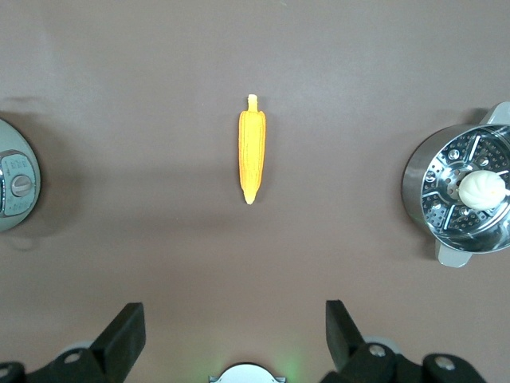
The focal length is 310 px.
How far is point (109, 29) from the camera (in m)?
0.577
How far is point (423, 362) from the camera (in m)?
0.101
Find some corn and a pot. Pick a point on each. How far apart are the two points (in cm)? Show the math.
Corn: at (253, 152), depth ≈ 57.6 cm
Pot: at (12, 187), depth ≈ 54.3 cm
Gap in the image plane ≈ 43.3 cm
Depth gap = 57.6 - 54.3 = 3.3 cm
Straight-line distance = √(gap in the image plane² + depth gap²) = √(43.3² + 3.3²) = 43.4 cm
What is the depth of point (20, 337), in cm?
73.2
